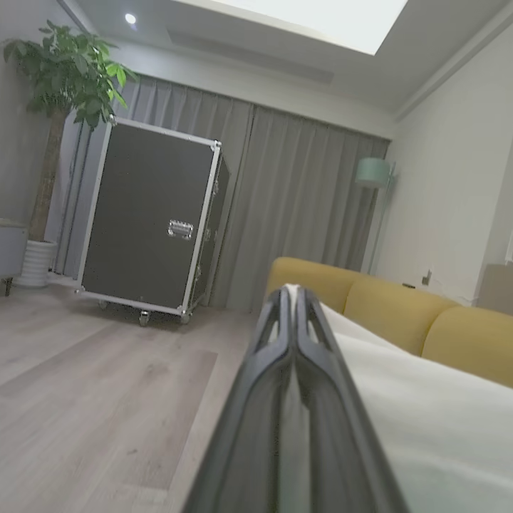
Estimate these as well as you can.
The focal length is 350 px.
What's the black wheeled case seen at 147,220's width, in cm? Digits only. 73.2
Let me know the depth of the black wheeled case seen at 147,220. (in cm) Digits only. 224.4
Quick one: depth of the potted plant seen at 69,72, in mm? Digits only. 2337
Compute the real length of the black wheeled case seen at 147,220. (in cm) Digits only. 116.9
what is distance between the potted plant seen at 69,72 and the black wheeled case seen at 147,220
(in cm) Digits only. 120.5
